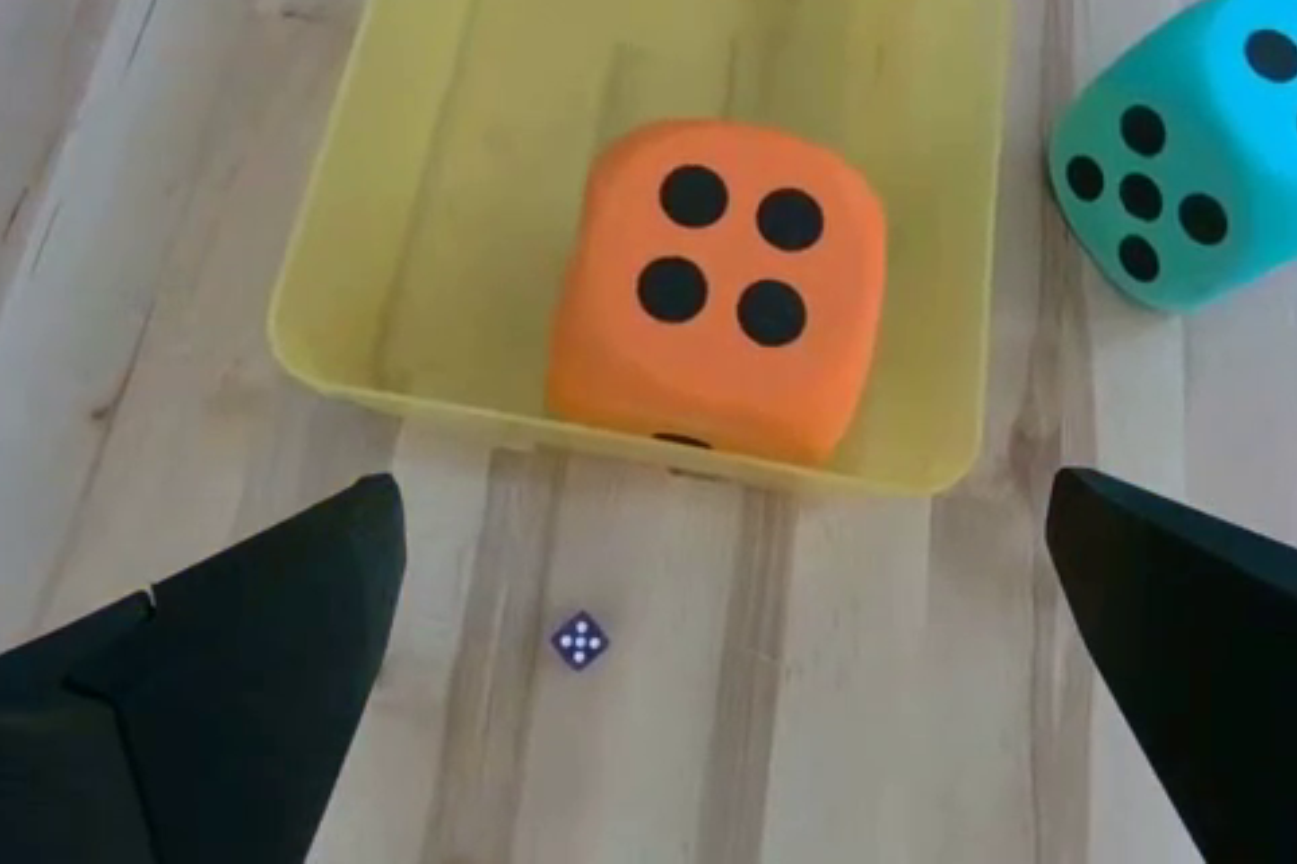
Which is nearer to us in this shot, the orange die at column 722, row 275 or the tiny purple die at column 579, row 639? the orange die
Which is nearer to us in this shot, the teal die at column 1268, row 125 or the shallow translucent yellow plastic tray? the teal die
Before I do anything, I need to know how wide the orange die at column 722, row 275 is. 3 in
